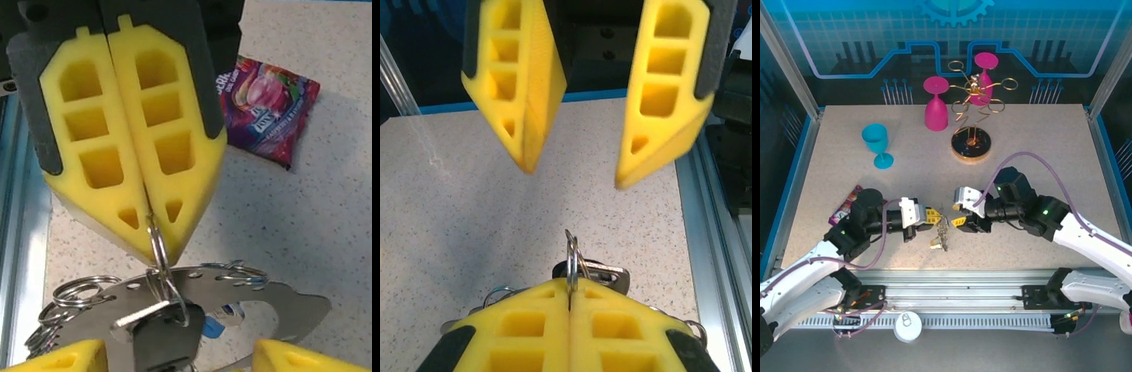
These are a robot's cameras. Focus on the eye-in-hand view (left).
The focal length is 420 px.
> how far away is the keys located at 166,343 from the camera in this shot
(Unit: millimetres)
133
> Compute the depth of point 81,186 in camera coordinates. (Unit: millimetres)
111
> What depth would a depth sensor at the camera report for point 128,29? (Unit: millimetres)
113
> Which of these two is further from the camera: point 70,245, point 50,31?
point 70,245
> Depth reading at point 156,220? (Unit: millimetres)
113
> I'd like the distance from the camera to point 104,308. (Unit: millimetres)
127
